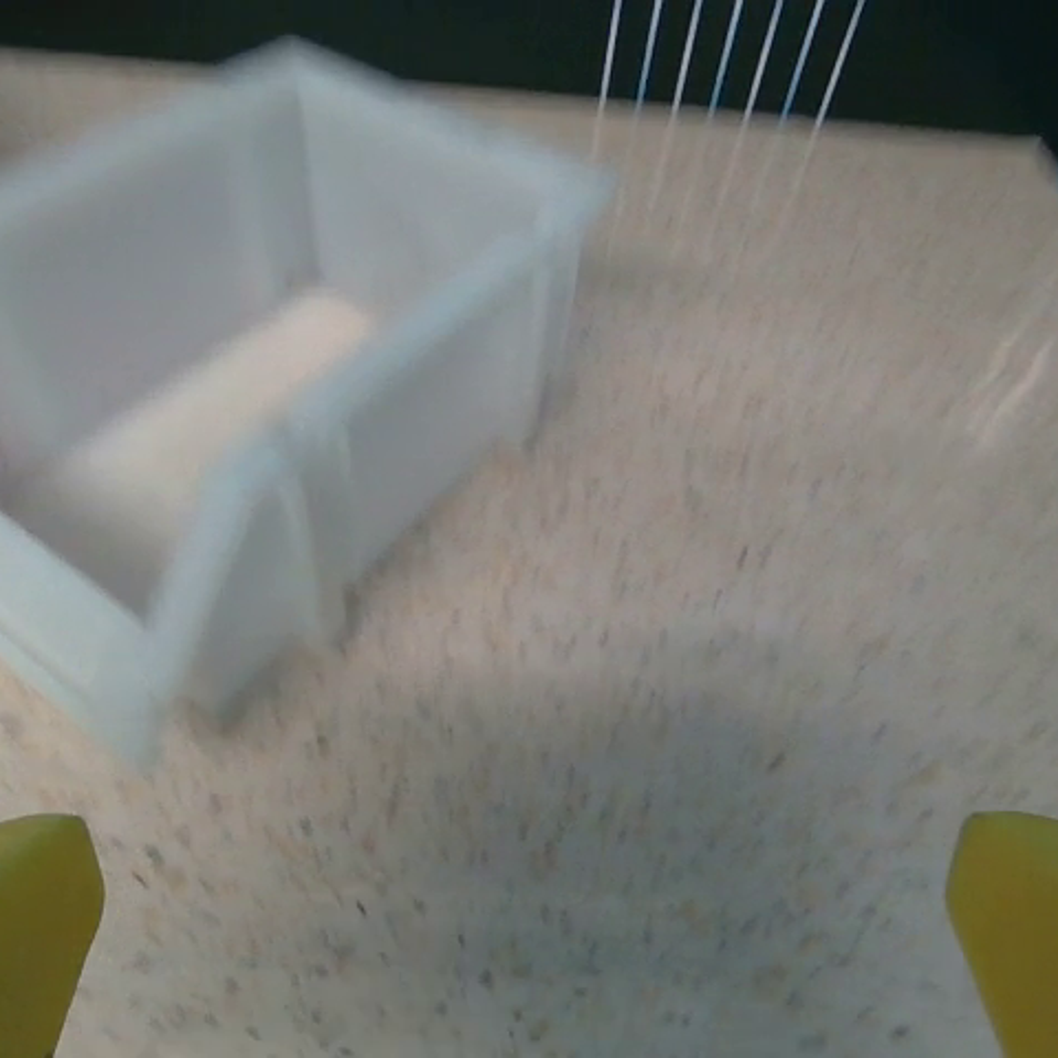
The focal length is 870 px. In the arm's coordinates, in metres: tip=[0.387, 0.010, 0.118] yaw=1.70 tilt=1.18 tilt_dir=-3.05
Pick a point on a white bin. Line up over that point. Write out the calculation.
White bin: pixel (199, 422)
Spot straight below the gripper: (473, 1049)
Error right in the image ≈ -0.089 m
Error up in the image ≈ 0.168 m
Image right, in the arm's axes = (cos(yaw), sin(yaw)) = (cos(1.70), sin(1.70)) = (-0.129, 0.992)
Image up, in the arm's axes = (-sin(yaw), cos(yaw)) = (-0.992, -0.129)
Move = error right × image right + error up × image up = -0.089 × (-0.129, 0.992) + 0.168 × (-0.992, -0.129) = (-0.155, -0.110) m
New position = tip + move = (0.387, 0.010) + (-0.155, -0.110) = (0.232, -0.100) m
Distance to move = √((-0.155)² + (-0.110)²) = 0.190 m
Lined up already (within 0.02 m)? 0.190 ≥ 0.02, so no
